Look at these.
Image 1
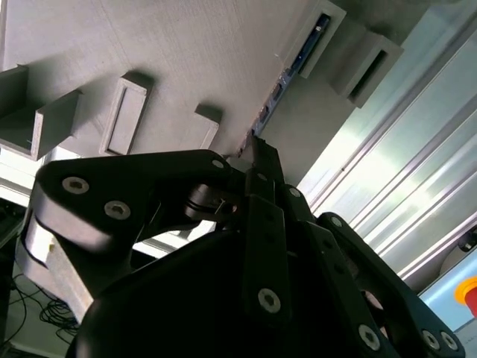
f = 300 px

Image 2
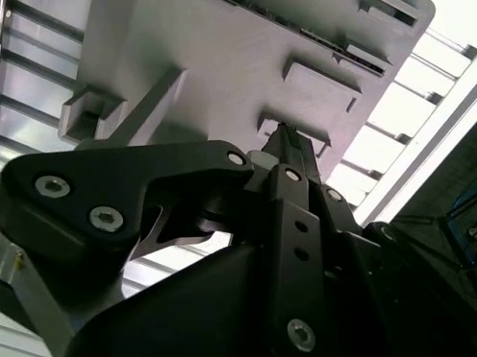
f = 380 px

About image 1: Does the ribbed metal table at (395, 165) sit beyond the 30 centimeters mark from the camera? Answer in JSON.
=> {"result": false}
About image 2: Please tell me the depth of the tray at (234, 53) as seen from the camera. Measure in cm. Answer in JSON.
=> {"result_cm": 27}
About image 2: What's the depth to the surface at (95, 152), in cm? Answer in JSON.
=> {"result_cm": 9}
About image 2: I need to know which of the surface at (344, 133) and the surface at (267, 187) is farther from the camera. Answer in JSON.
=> {"result": "surface at (344, 133)"}
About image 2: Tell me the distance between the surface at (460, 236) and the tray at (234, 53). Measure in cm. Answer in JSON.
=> {"result_cm": 138}
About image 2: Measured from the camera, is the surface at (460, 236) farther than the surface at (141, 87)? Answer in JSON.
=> {"result": true}
